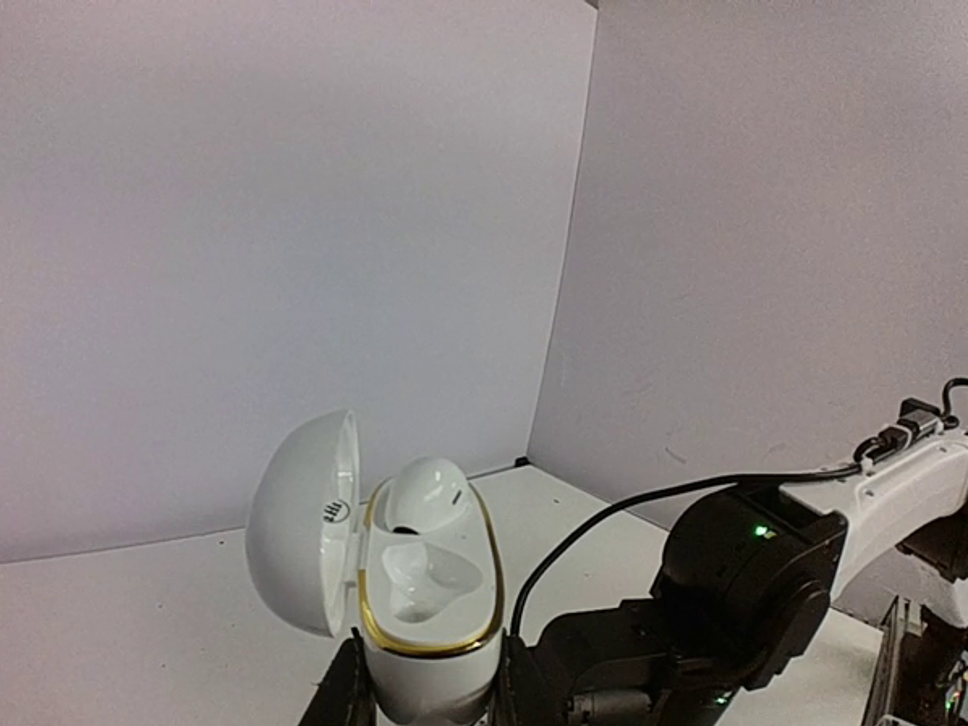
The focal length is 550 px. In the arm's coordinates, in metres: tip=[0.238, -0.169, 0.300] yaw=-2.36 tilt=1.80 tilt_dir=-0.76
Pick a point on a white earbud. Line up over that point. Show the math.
White earbud: pixel (429, 493)
Where the gripper would land: (433, 663)
Offset right in the image ≈ -0.005 m
Offset up in the image ≈ 0.011 m
Image right, in the arm's axes = (cos(yaw), sin(yaw)) = (cos(-2.36), sin(-2.36)) = (-0.710, -0.704)
Image up, in the arm's axes = (-sin(yaw), cos(yaw)) = (0.704, -0.710)
Move = offset right · image right + offset up · image up = -0.005 · (-0.710, -0.704) + 0.011 · (0.704, -0.710) = (0.011, -0.004) m
Target = tip + move = (0.238, -0.169) + (0.011, -0.004) = (0.249, -0.173) m
Length of the move = √(0.011² + (-0.004)²) = 0.012 m
Lined up already (within 0.02 m)? 0.012 < 0.02, so yes
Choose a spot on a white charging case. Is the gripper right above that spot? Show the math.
White charging case: pixel (415, 550)
Where the gripper would land: (433, 663)
Offset right in the image ≈ -0.006 m
Offset up in the image ≈ 0.001 m
Image right, in the arm's axes = (cos(yaw), sin(yaw)) = (cos(-2.36), sin(-2.36)) = (-0.710, -0.704)
Image up, in the arm's axes = (-sin(yaw), cos(yaw)) = (0.704, -0.710)
Move = offset right · image right + offset up · image up = -0.006 · (-0.710, -0.704) + 0.001 · (0.704, -0.710) = (0.005, 0.004) m
Target = tip + move = (0.238, -0.169) + (0.005, 0.004) = (0.243, -0.165) m
Length of the move = √(0.005² + 0.004²) = 0.006 m
Lined up (within 0.02 m)? 0.006 < 0.02, so yes
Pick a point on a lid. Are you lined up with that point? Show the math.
Lid: pixel (300, 529)
Where the gripper would land: (433, 663)
Offset right in the image ≈ -0.025 m
Offset up in the image ≈ -0.004 m
Image right, in the arm's axes = (cos(yaw), sin(yaw)) = (cos(-2.36), sin(-2.36)) = (-0.710, -0.704)
Image up, in the arm's axes = (-sin(yaw), cos(yaw)) = (0.704, -0.710)
Move = offset right · image right + offset up · image up = -0.025 · (-0.710, -0.704) + (-0.004) · (0.704, -0.710) = (0.015, 0.020) m
Target = tip + move = (0.238, -0.169) + (0.015, 0.020) = (0.253, -0.149) m
Length of the move = √(0.015² + 0.020²) = 0.025 m
Lined up (within 0.02 m)? 0.025 ≥ 0.02, so no
